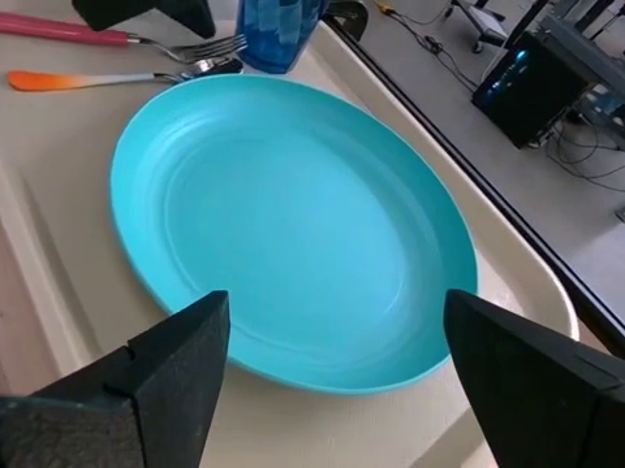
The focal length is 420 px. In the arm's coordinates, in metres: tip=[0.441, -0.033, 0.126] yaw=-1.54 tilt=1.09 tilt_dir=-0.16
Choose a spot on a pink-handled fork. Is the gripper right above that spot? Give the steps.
Pink-handled fork: pixel (60, 26)
Where the gripper would land: (231, 435)
Error right in the picture: about -0.169 m
Error up in the picture: about 0.265 m
Picture right, in the arm's axes = (cos(yaw), sin(yaw)) = (cos(-1.54), sin(-1.54)) = (0.031, -1.000)
Picture up, in the arm's axes = (-sin(yaw), cos(yaw)) = (1.000, 0.031)
Move = error right * picture right + error up * picture up = -0.169 * (0.031, -1.000) + 0.265 * (1.000, 0.031) = (0.260, 0.177) m
New position = tip + move = (0.441, -0.033) + (0.260, 0.177) = (0.701, 0.144) m
Distance to move = sqrt(0.260^2 + 0.177^2) = 0.315 m
Lined up (within 0.02 m)? 0.315 >= 0.02, so no
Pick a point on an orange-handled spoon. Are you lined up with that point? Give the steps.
Orange-handled spoon: pixel (86, 79)
Where the gripper would land: (231, 435)
Error right in the picture: about -0.138 m
Error up in the picture: about 0.224 m
Picture right, in the arm's axes = (cos(yaw), sin(yaw)) = (cos(-1.54), sin(-1.54)) = (0.031, -1.000)
Picture up, in the arm's axes = (-sin(yaw), cos(yaw)) = (1.000, 0.031)
Move = error right * picture right + error up * picture up = -0.138 * (0.031, -1.000) + 0.224 * (1.000, 0.031) = (0.220, 0.145) m
New position = tip + move = (0.441, -0.033) + (0.220, 0.145) = (0.661, 0.112) m
Distance to move = sqrt(0.220^2 + 0.145^2) = 0.263 m
Lined up (within 0.02 m)? 0.263 >= 0.02, so no
